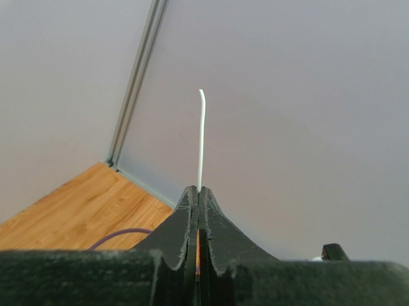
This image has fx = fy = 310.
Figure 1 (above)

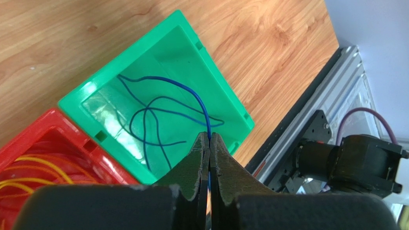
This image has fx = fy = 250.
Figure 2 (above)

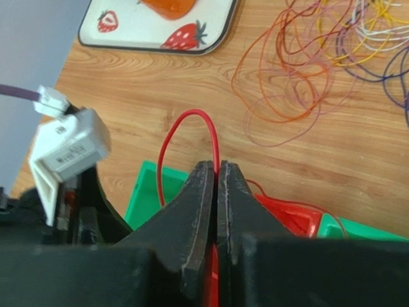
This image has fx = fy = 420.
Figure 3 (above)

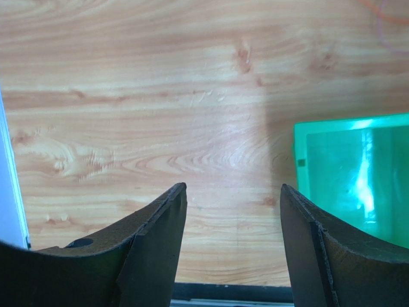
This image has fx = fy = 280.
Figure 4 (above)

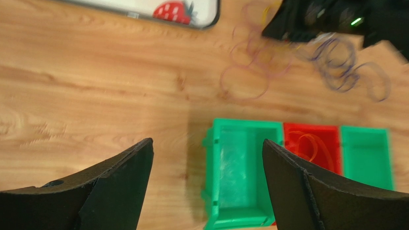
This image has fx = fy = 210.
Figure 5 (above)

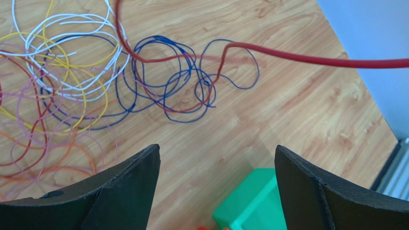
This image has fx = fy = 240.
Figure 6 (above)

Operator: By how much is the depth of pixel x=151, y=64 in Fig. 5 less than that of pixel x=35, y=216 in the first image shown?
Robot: 36.5 cm.
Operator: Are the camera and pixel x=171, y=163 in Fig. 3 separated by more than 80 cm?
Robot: No.
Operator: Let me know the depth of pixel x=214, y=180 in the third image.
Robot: 12.2 cm.
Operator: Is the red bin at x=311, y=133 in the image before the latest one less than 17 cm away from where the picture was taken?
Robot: No.
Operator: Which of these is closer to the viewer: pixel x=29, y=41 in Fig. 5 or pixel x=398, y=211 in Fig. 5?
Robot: Pixel x=398, y=211 in Fig. 5.
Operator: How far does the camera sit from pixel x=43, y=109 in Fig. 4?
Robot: 38.7 cm.
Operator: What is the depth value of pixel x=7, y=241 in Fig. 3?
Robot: 28.6 cm.
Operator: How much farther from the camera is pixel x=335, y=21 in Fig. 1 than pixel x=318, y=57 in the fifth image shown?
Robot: 16.8 cm.
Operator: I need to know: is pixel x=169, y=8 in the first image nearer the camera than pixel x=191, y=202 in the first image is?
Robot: No.
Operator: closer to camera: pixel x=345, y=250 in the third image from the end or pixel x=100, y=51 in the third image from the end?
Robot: Pixel x=345, y=250 in the third image from the end.
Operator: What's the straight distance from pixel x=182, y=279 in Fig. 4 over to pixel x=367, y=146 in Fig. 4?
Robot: 29.1 cm.
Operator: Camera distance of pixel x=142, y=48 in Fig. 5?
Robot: 39.5 cm.
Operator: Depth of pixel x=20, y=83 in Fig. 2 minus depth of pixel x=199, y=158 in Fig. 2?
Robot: 11.3 cm.
